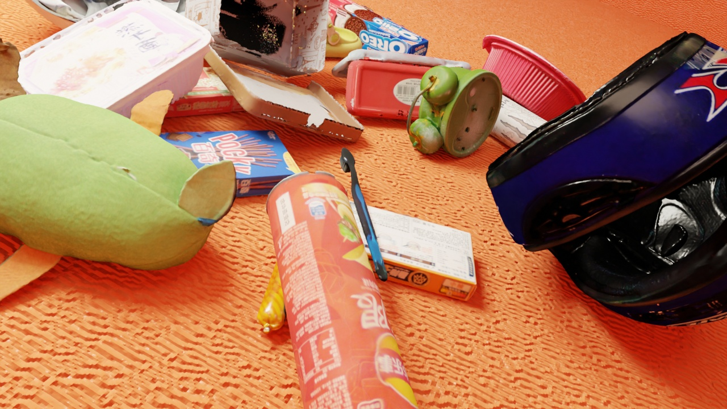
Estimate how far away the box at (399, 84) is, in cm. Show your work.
Edges: (345, 56), (470, 68)
Actual size ~ 18.3 cm
Apparent size = sqrt((470 - 345)**2 + (68 - 56)**2) = 126 px
Focal length ~ 520 px
Distance = focal length * actual size / apparent size = 520 * 18.3 / 126 = 75.5 cm
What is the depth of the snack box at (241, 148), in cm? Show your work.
Edges: (161, 135), (300, 171)
Actual size ~ 14.4 cm
Apparent size = sqrt((300 - 161)**2 + (171 - 135)**2) = 144 px
Distance = focal length * actual size / apparent size = 520 * 14.4 / 144 = 52.0 cm
